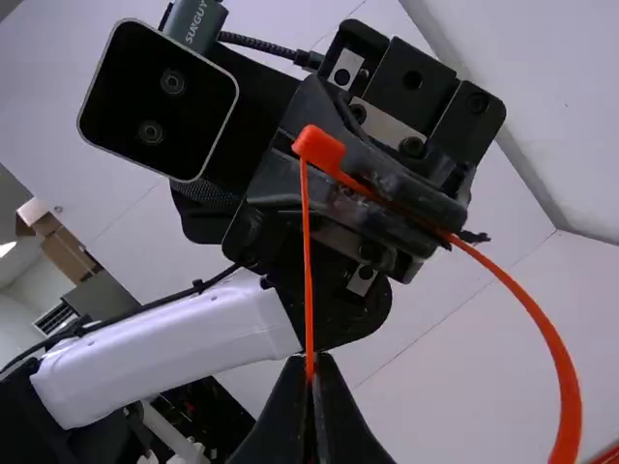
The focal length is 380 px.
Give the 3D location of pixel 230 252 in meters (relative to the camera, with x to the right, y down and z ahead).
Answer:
(-0.029, 0.006, 0.138)

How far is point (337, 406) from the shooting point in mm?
66

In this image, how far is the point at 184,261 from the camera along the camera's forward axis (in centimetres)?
77.0

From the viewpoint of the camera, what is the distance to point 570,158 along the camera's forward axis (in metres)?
0.645

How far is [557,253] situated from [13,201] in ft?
12.818

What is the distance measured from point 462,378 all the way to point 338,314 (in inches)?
23.43

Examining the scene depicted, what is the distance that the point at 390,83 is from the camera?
13.4 centimetres

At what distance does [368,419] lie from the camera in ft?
2.400

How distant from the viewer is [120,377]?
0.249 metres

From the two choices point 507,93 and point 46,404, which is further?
point 507,93

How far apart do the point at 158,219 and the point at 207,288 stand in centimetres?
54.2

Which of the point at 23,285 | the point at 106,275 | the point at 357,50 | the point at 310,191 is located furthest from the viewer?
the point at 23,285

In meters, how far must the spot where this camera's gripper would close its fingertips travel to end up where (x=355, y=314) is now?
0.068

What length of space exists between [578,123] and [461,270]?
347mm

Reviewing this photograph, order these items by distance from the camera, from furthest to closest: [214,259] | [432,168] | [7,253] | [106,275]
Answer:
[7,253], [106,275], [214,259], [432,168]

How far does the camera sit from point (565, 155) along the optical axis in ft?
2.128

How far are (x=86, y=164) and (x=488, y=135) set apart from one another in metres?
0.780

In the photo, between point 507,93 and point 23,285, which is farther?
point 23,285

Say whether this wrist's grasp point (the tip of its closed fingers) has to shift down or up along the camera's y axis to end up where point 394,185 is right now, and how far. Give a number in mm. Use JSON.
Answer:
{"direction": "up", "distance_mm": 43}

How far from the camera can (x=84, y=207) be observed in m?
0.742

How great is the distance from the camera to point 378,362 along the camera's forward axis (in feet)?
2.724

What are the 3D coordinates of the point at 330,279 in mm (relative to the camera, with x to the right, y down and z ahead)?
(8, 18, 157)

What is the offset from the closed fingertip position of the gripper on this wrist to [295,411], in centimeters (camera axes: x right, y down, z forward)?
(-0.3, -0.5, -2.9)

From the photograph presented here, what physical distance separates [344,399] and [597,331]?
649 millimetres

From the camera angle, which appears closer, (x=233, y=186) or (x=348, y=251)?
(x=348, y=251)

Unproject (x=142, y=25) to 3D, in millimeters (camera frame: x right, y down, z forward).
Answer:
(-51, -65, 115)

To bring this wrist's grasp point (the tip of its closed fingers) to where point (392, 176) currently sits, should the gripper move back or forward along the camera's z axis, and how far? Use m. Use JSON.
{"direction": "back", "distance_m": 0.031}
